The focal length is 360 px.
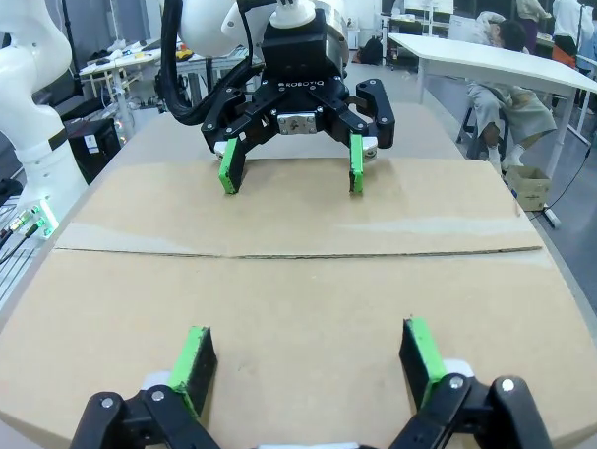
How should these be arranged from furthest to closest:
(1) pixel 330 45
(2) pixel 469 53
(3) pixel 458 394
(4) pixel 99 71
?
(4) pixel 99 71
(2) pixel 469 53
(1) pixel 330 45
(3) pixel 458 394

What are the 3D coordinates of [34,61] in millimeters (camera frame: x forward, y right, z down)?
(474, -481, -301)

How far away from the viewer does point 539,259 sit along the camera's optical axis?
193 millimetres

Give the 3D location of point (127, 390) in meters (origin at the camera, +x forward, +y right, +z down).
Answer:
(0.128, -0.073, 0.070)

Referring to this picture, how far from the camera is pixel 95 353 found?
144mm

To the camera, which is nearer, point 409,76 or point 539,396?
point 539,396

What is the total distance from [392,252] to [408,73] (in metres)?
4.265

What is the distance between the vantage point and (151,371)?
136mm

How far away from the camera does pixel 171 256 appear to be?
0.702 ft

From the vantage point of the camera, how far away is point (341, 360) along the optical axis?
0.153 metres

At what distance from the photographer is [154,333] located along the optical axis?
0.168 metres

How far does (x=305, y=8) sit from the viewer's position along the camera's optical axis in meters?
0.265

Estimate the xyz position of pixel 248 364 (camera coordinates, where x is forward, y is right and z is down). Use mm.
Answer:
(154, -23, 64)

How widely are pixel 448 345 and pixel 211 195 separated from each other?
0.193 m

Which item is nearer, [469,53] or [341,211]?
[341,211]

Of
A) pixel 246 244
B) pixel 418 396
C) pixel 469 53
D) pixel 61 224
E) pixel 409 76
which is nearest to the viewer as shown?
pixel 418 396

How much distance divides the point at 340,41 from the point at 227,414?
1.083 ft

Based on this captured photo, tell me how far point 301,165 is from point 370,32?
4933mm

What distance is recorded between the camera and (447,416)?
80 mm

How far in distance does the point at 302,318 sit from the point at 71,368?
11.8 centimetres

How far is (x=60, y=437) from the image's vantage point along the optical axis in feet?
0.378

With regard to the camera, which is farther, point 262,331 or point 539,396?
point 262,331

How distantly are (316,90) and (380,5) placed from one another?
5088mm
